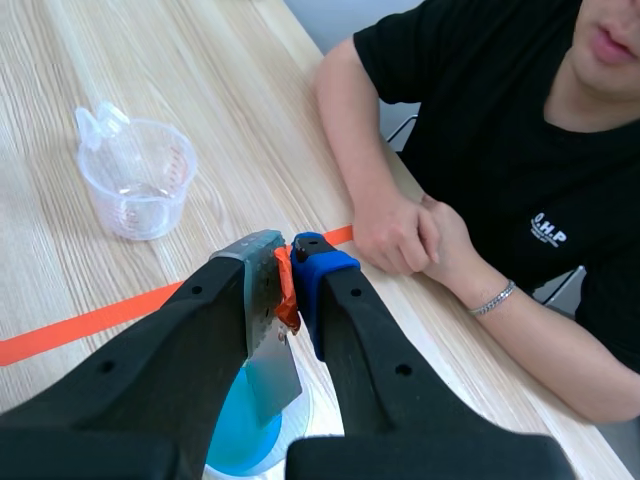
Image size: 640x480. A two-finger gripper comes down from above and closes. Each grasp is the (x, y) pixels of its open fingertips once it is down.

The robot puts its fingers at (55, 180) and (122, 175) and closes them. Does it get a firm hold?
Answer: Yes

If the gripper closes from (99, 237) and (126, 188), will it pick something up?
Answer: Yes

